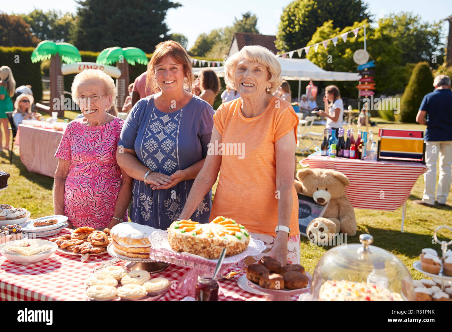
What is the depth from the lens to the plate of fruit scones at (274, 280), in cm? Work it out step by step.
Opposite edges: (246, 270), (310, 287)
True size across the view ≈ 27.8 cm
Size in the image = √((310 − 246)² + (287 − 270)²) = 66 px
Focal length ≈ 390 px
Depth = focal length × true size ÷ size in the image = 390 × 27.8 ÷ 66 = 164.3 cm
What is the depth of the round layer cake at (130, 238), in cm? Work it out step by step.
Opposite edges: (110, 230), (157, 230)
True size across the view ≈ 23.4 cm
Size in the image = 157 − 110 = 47 px
Depth = focal length × true size ÷ size in the image = 390 × 23.4 ÷ 47 = 194.2 cm
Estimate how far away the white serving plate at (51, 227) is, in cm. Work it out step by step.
Opposite edges: (22, 228), (65, 222)
True size across the view ≈ 28.5 cm
Size in the image = √((65 − 22)² + (228 − 222)²) = 43 px
Depth = focal length × true size ÷ size in the image = 390 × 28.5 ÷ 43 = 258.5 cm
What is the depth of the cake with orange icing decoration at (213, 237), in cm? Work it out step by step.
Opposite edges: (168, 241), (249, 234)
True size across the view ≈ 35.9 cm
Size in the image = √((249 − 168)² + (241 − 234)²) = 81 px
Depth = focal length × true size ÷ size in the image = 390 × 35.9 ÷ 81 = 172.9 cm
